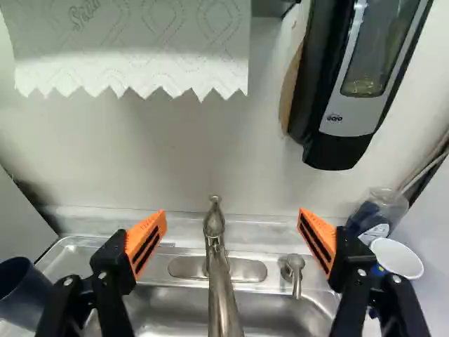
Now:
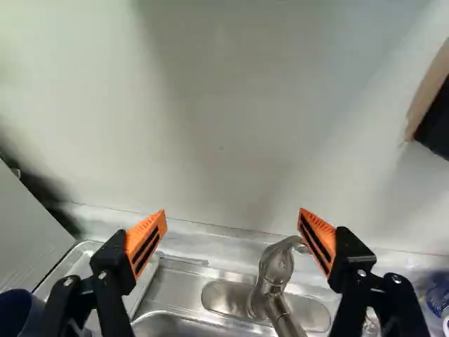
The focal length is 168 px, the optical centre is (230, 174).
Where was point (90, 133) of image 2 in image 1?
[73, 142]
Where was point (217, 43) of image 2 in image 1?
hidden
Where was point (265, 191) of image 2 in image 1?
[209, 177]
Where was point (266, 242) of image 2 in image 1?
hidden
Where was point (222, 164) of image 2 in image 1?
[174, 159]
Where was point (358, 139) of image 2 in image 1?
[256, 136]
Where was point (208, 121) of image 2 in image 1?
[160, 129]
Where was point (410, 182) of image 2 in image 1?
[297, 162]
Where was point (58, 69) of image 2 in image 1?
[51, 98]
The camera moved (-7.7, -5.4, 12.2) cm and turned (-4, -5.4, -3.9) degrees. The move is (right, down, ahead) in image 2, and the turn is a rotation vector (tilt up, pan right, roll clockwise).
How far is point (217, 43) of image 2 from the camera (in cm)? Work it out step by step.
Same point in image 1: hidden, so can't triangulate
Depth ≈ 18.5 cm
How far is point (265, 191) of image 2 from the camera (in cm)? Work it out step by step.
Same point in image 1: (209, 177)
Lens distortion: small
Corrected for the turn = (209, 177) rotated by (4, 5.4, 3.9) degrees = (225, 164)
Disparity in x = 225 − 265 = -40 px
Pixels from centre = 225 − 230 = -5 px
Depth = (focal length × move right − pixels from centre × move ahead) ÷ disparity = (168 × (-7.7) − (-5) × 12.2) ÷ (-40) = (-1293.6 − (-61)) ÷ (-40) = -1232.6 ÷ (-40) = 30.8 cm
